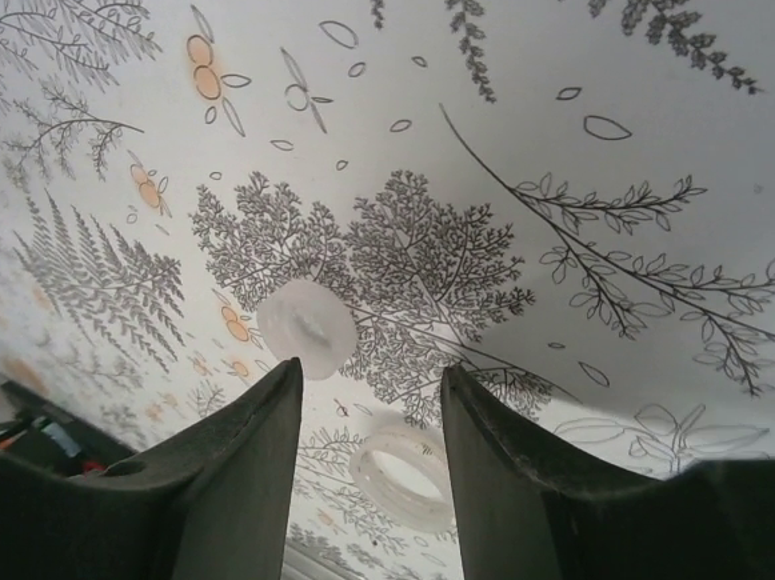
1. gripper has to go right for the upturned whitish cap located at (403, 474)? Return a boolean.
true
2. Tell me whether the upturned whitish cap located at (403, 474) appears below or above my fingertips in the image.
below
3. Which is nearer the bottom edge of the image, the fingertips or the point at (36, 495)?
the point at (36, 495)
